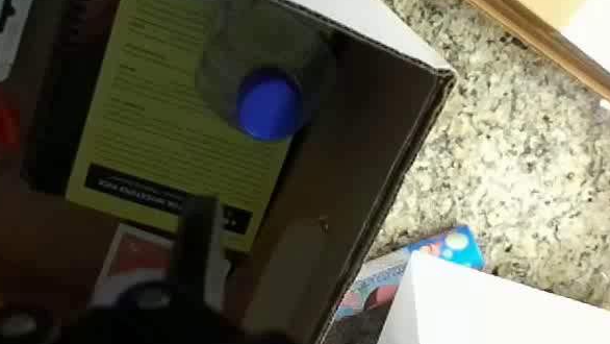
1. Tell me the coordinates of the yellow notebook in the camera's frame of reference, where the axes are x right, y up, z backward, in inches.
(-4.0, 1.1, -20.6)
